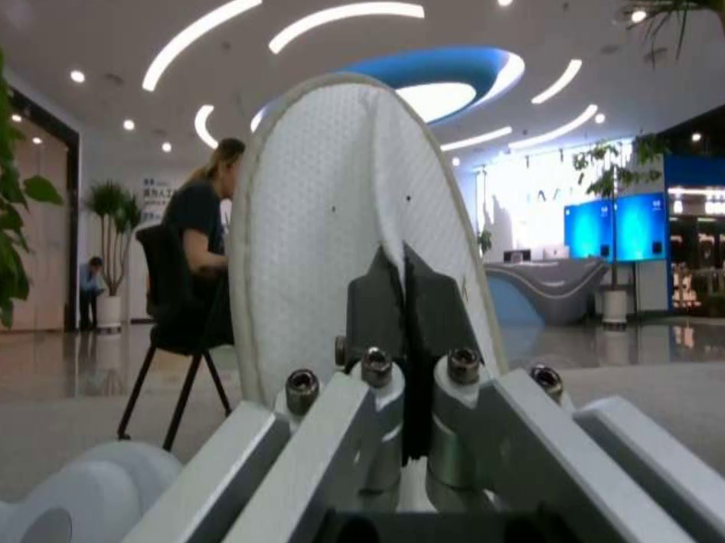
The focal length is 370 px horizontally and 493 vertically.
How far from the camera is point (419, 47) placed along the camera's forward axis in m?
4.807

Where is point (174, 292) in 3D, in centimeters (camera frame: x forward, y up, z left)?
(155.7, -6.6, 79.2)

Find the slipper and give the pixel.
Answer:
[324,223]

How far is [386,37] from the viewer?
464.4 cm

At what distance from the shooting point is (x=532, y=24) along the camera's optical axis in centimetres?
441.9

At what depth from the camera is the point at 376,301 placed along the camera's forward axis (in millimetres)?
102

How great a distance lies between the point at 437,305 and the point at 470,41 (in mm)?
5262

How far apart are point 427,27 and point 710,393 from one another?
3.810 meters

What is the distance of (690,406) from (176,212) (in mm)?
2961

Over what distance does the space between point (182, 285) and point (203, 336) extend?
0.610ft

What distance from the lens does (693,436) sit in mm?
1793

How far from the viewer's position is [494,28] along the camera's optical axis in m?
4.496

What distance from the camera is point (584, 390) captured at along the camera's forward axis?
260.1cm

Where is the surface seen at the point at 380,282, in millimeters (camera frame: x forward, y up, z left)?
(110, -2, -5)

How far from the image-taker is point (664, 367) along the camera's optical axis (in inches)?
127.41
